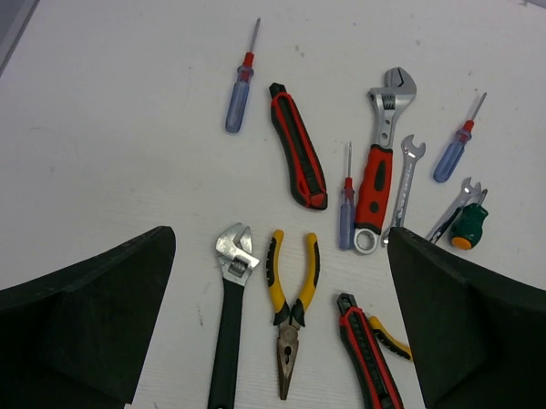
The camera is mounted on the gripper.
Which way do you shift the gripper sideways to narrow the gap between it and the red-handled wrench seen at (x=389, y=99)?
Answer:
right
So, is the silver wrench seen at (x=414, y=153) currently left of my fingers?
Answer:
No
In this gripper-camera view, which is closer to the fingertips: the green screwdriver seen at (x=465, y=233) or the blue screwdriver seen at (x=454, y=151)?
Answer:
green screwdriver
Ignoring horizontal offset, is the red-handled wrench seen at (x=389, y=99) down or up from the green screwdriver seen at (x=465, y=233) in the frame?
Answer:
up
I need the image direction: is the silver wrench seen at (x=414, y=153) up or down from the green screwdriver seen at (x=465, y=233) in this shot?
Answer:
up
